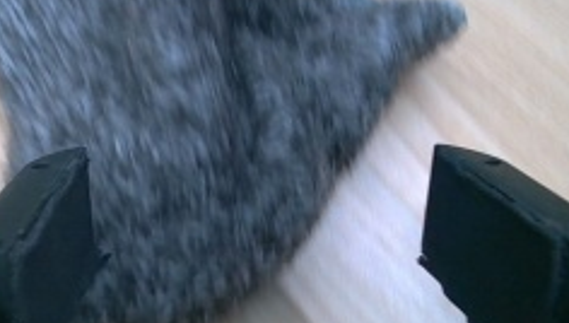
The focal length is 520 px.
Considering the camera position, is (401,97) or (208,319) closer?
(208,319)

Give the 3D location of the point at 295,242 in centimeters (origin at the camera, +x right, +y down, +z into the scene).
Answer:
(0.2, 2.1, 13.8)

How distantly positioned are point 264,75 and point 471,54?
79mm

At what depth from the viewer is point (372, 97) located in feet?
0.499

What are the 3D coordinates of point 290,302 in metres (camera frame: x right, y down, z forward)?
(0.001, 0.036, 0.138)

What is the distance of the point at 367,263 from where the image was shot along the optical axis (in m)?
0.146

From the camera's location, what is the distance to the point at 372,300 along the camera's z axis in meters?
0.143

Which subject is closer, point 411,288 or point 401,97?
point 411,288

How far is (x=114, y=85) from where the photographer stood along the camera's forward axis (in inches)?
4.97

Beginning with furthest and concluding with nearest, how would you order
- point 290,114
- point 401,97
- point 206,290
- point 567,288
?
point 401,97, point 290,114, point 206,290, point 567,288

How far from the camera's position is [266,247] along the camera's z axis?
131 mm

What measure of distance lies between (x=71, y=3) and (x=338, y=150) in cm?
9.0

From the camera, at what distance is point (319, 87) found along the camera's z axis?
0.147 m

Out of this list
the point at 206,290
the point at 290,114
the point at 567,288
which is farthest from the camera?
the point at 290,114

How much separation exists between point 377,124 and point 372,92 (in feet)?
0.054

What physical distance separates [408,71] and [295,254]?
74 mm

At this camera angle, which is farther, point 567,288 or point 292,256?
point 292,256

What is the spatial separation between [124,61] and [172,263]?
5.3 cm

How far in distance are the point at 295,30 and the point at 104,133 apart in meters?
0.071

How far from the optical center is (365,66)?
5.94 inches

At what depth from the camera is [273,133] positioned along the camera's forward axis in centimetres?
13.8

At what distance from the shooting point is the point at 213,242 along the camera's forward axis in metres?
0.122

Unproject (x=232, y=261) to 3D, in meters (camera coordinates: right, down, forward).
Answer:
(-0.013, 0.024, 0.125)
